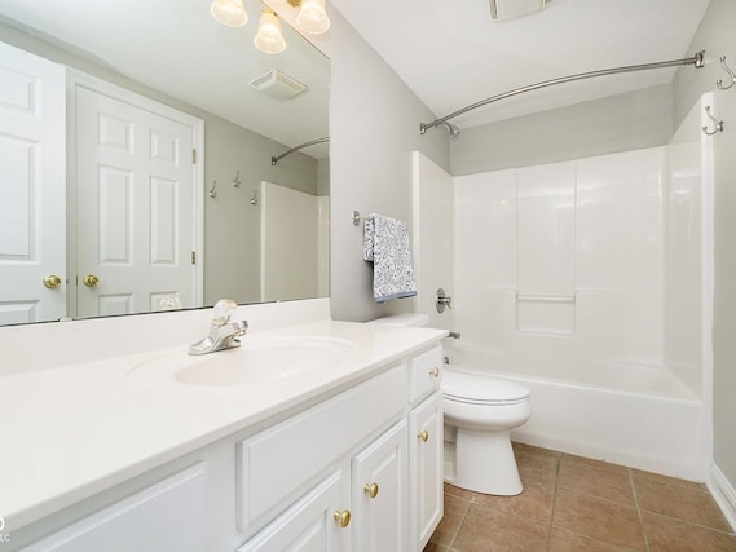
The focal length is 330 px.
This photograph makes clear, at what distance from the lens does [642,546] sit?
124 centimetres

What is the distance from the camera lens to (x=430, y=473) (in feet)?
3.70

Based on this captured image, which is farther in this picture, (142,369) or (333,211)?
(333,211)

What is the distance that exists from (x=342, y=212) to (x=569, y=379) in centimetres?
200

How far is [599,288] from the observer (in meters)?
2.28

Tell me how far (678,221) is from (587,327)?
2.68ft

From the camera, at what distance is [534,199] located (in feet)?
8.08

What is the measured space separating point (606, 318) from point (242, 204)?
7.84ft

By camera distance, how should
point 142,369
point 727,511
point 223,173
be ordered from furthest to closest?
1. point 727,511
2. point 223,173
3. point 142,369

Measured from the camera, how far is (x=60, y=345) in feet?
2.34

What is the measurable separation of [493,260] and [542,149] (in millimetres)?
881

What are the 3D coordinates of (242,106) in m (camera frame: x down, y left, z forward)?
(-0.59, 0.44, 1.15)

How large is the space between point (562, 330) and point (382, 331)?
183cm

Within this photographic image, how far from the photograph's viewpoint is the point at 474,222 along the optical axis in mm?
2680

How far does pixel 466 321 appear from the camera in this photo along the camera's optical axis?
2711mm

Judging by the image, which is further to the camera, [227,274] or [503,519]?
[503,519]

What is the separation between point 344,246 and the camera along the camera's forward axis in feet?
5.02

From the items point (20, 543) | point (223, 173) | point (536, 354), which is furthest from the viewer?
point (536, 354)

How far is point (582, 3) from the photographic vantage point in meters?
1.47

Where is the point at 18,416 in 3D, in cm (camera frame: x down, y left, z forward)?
(20, 50, 47)

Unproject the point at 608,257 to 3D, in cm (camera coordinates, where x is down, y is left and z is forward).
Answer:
(-12, -162, 226)

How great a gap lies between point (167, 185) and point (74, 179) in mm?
210

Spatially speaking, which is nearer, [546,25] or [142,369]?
[142,369]
